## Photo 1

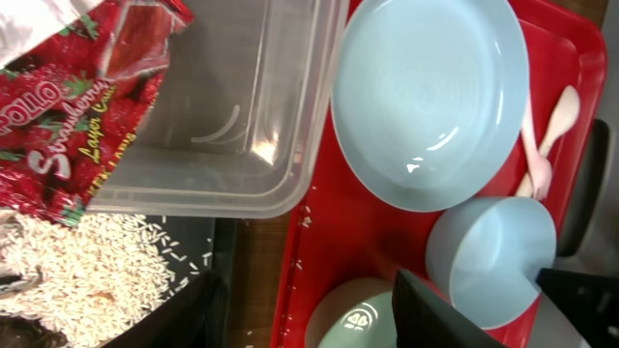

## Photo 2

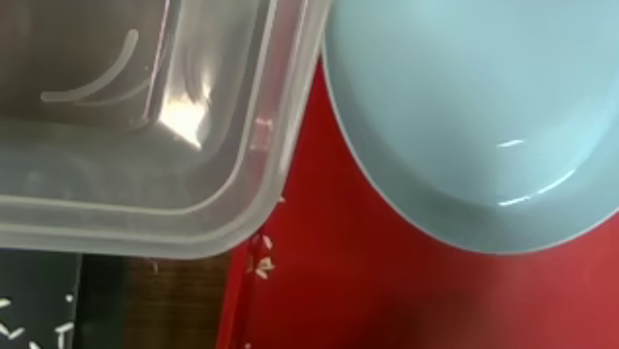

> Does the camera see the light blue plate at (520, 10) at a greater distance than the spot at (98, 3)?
yes
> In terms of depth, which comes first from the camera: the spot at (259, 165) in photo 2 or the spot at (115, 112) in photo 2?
the spot at (259, 165) in photo 2
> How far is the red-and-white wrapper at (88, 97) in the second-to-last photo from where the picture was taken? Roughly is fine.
approx. 12 cm
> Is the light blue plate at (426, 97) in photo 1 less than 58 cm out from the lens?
yes
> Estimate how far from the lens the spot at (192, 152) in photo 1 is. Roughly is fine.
approx. 21 cm
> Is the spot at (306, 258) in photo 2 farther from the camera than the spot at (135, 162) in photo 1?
yes
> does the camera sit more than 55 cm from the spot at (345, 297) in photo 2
no
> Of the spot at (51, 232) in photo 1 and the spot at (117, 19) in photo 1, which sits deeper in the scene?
the spot at (51, 232) in photo 1
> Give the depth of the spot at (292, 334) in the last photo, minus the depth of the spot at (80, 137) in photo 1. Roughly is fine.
15 cm
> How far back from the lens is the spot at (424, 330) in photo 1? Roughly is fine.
approx. 7 cm
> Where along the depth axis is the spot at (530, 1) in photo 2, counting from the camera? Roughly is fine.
approx. 27 cm
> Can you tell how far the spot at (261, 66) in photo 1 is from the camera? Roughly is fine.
approx. 21 cm
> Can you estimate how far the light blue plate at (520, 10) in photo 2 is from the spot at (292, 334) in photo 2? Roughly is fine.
approx. 16 cm
